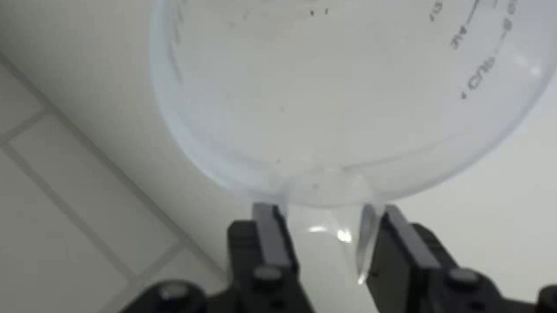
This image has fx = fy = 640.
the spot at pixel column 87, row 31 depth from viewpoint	105.5 cm
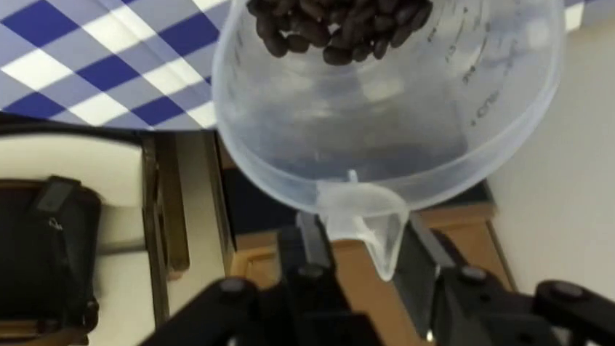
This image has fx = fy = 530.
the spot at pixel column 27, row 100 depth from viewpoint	47.7 cm
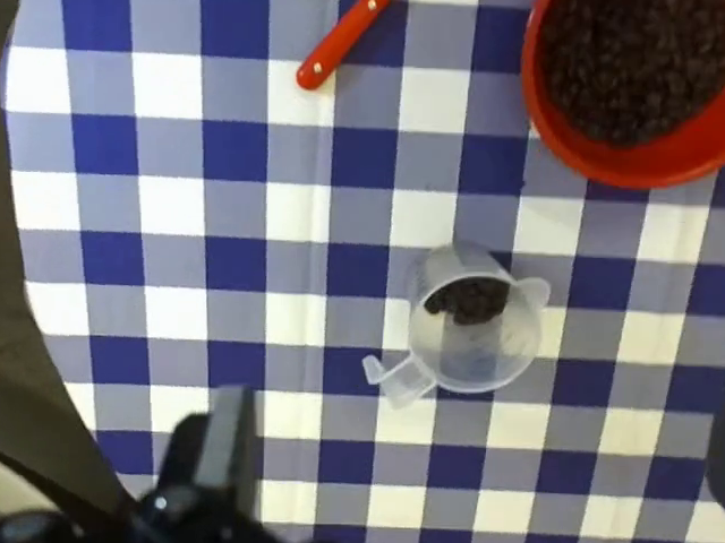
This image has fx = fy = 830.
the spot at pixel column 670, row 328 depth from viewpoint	62.3 cm
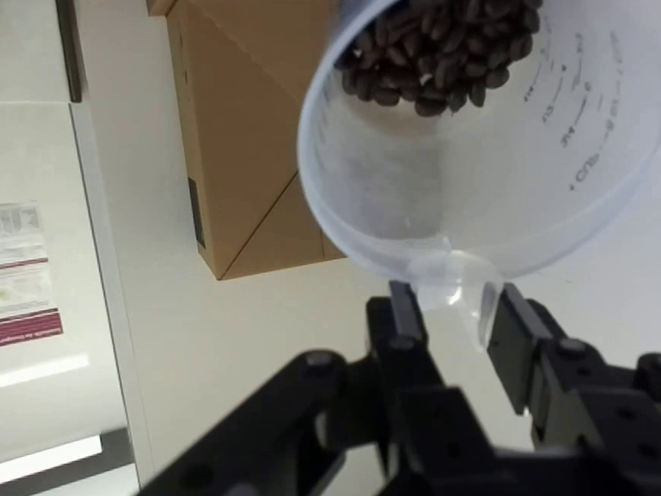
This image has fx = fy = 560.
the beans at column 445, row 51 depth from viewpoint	19.0 cm
